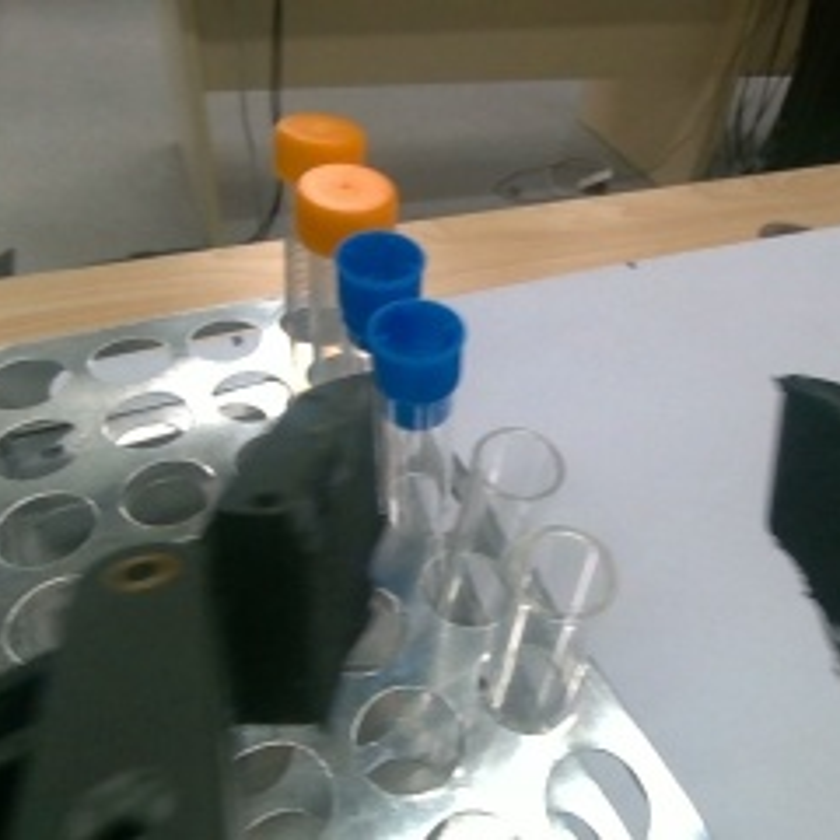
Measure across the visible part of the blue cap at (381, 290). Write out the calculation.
Real span ~ 1.4 cm
Endpoints: (341, 290), (418, 290)
Span in the image = 418 - 341 = 77 px
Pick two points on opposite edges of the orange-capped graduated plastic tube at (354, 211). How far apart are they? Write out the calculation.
Real span ~ 2.1 cm
Endpoints: (295, 211), (397, 211)
Span in the image = 397 - 295 = 102 px
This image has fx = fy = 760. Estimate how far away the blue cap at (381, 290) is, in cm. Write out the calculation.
Distance from the camera = focal length * real span / span in the image = 760 * 1.4 / 77 = 13.8 cm
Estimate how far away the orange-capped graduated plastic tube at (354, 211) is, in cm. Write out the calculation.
Distance from the camera = focal length * real span / span in the image = 760 * 2.1 / 102 = 15.6 cm
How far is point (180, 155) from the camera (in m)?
1.876
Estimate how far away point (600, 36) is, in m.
1.576
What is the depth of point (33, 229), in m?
1.576
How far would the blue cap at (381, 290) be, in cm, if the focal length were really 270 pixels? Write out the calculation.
Distance from the camera = focal length * real span / span in the image = 270 * 1.4 / 77 = 4.9 cm
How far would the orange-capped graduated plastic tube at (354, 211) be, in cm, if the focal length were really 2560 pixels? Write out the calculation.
Distance from the camera = focal length * real span / span in the image = 2560 * 2.1 / 102 = 52.7 cm
